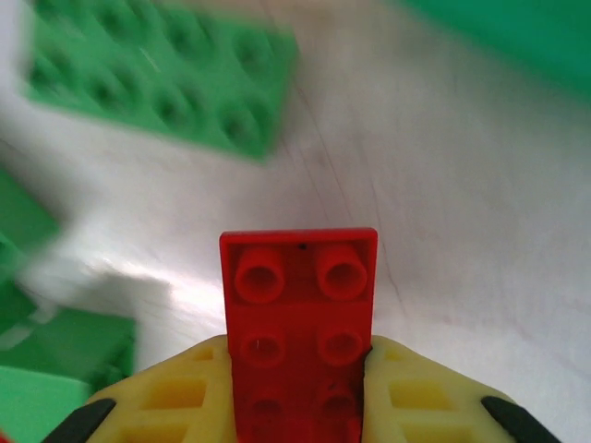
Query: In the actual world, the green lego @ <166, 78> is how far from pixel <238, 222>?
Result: Around 1.8 in.
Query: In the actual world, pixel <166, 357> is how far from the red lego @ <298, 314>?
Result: Around 3.0 in.
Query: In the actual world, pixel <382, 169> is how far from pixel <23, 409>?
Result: Around 4.8 in.
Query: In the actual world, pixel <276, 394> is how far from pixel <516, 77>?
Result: Around 4.1 in.
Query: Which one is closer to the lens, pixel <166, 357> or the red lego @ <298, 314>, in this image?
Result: The red lego @ <298, 314>.
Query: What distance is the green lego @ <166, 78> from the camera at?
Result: Around 3.4 in.
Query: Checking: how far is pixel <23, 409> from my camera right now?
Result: Around 3.9 in.
